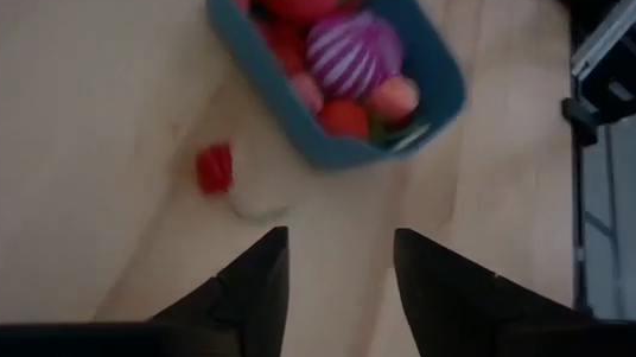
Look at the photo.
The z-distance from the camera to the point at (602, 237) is 202.9 cm.
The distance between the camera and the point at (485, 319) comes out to 6.2 cm.
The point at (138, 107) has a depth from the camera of 18.9 cm.
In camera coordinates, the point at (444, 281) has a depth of 7.6 cm.
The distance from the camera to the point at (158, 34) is 20.5 cm.
